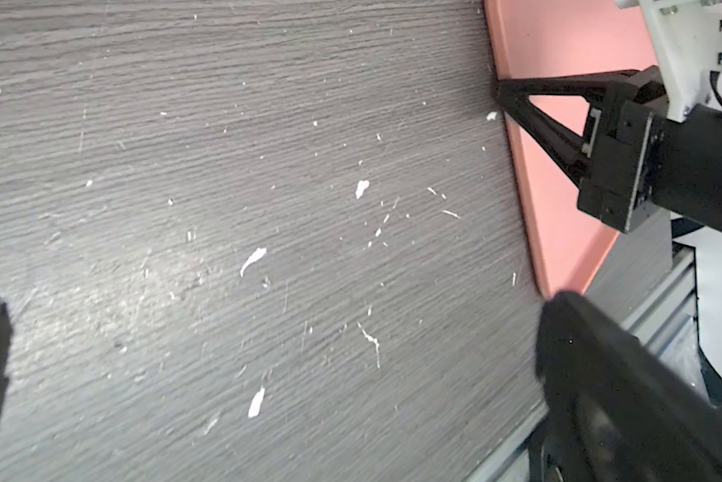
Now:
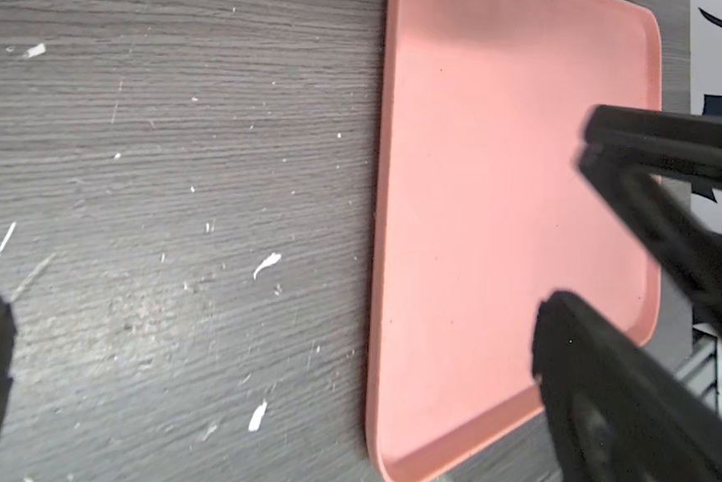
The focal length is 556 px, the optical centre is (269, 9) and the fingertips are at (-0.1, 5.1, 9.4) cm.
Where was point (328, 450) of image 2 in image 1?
[329, 419]
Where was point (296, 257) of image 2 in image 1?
[282, 247]
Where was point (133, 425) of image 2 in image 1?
[134, 434]
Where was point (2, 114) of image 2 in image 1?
out of view
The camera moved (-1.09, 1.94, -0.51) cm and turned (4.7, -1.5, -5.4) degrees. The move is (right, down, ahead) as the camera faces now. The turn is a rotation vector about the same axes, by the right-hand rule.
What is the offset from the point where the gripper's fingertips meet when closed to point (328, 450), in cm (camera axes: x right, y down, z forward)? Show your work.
Match in image 1: (329, 419)
Lens distortion: small
Corrected for the turn = (329, 419) rotated by (-4.7, 1.5, 5.4) degrees = (304, 500)
Disparity in y = 500 − 450 = 50 px
Pixels from centre = 500 − 9 = 491 px
Depth = (focal length × move down − pixels from centre × move ahead) ÷ disparity = (556 × 1.94 − 491 × (-0.51)) ÷ 50 = (1078.64 − (-250.41)) ÷ 50 = 1329.05 ÷ 50 = 26.6 cm
Right of the camera ≈ 2.8 cm
Down from the camera ≈ 19.8 cm
Offset = (right, down, depth) − fingertips = (2.8, 19.8, 26.6) − (-0.1, 5.1, 9.4) = (2.9, 14.7, 17.2) cm
Is that point where the fingertips would close? no
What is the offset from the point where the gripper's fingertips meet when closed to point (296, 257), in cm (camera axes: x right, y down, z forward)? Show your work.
Match in image 1: (282, 247)
Lens distortion: small
Corrected for the turn = (282, 247) rotated by (-4.7, 1.5, 5.4) degrees = (272, 304)
Disparity in y = 304 − 257 = 47 px
Pixels from centre = 304 − 9 = 295 px
Depth = (focal length × move down − pixels from centre × move ahead) ÷ disparity = (556 × 1.94 − 295 × (-0.51)) ÷ 47 = (1078.64 − (-150.45)) ÷ 47 = 1229.09 ÷ 47 = 26.2 cm
Right of the camera ≈ 1.3 cm
Down from the camera ≈ 10.9 cm
Offset = (right, down, depth) − fingertips = (1.3, 10.9, 26.2) − (-0.1, 5.1, 9.4) = (1.4, 5.8, 16.8) cm
Is that point where the fingertips would close? no
